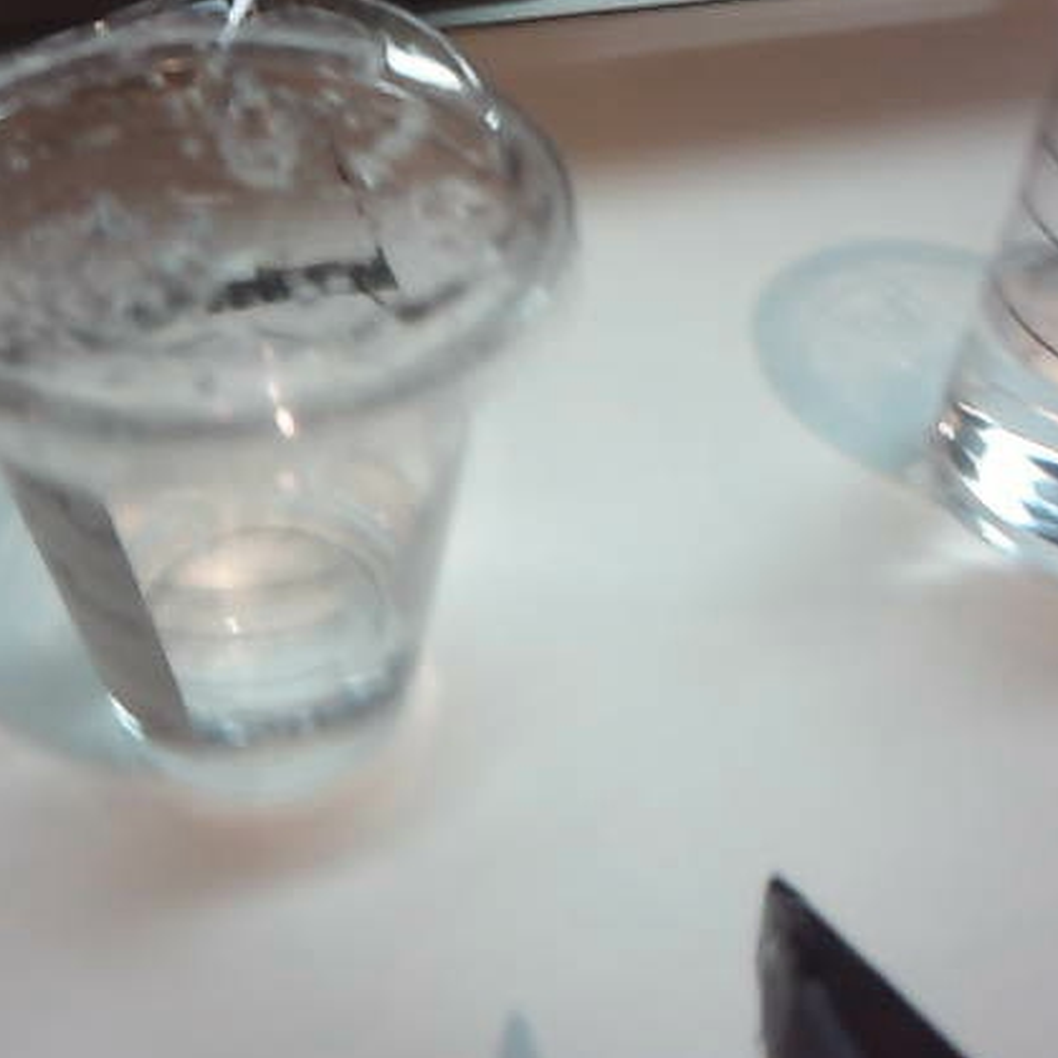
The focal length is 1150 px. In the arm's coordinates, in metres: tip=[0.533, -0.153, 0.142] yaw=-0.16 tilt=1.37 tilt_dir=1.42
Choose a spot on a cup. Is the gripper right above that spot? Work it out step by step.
Cup: pixel (206, 363)
Going straight down, the gripper lands: below the picture
Offset right in the picture ≈ -0.017 m
Offset up in the picture ≈ 0.066 m
Picture right, in the arm's axes = (cos(yaw), sin(yaw)) = (cos(-0.16), sin(-0.16)) = (0.987, -0.159)
Picture up, in the arm's axes = (-sin(yaw), cos(yaw)) = (0.159, 0.987)
Move = offset right × picture right + offset up × picture up = -0.017 × (0.987, -0.159) + 0.066 × (0.159, 0.987) = (-0.006, 0.068) m
Goal = tip + move = (0.533, -0.153) + (-0.006, 0.068) = (0.527, -0.085) m
Length of the move = √((-0.006)² + 0.068²) = 0.068 m
Lined up (within 0.02 m)? 0.068 ≥ 0.02, so no
